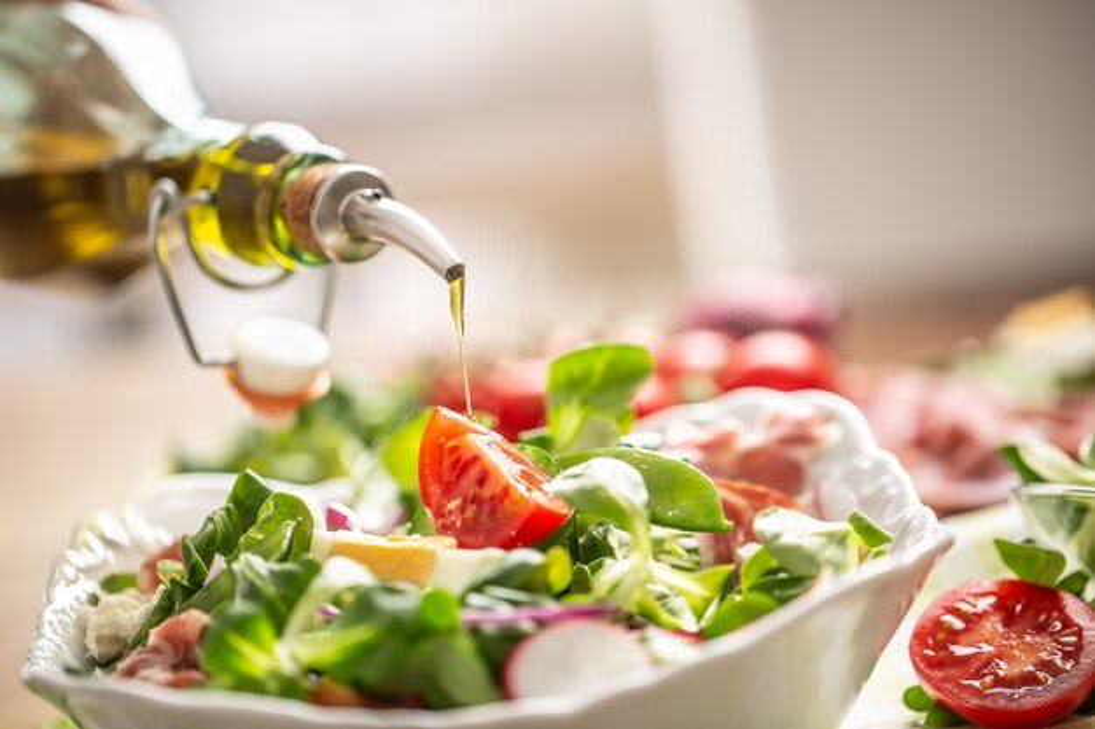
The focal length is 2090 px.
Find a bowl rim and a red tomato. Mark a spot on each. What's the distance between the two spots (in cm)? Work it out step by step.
Bowl rim: pixel (553, 703), depth: about 43.6 cm
Red tomato: pixel (483, 486), depth: about 51.8 cm
Difference in the image plane: about 4.4 cm
Depth difference = 51.8 - 43.6 = 8.2 cm
Distance = sqrt(difference in the image plane^2 + depth difference^2) = sqrt(4.4^2 + 8.2^2) = 9.3 cm
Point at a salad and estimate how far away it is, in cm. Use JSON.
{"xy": [492, 555], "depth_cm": 48.9}
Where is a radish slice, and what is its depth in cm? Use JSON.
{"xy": [571, 658], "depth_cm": 45.5}
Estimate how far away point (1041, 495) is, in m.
0.59
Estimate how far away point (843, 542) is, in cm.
49.7
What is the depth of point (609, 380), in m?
0.61
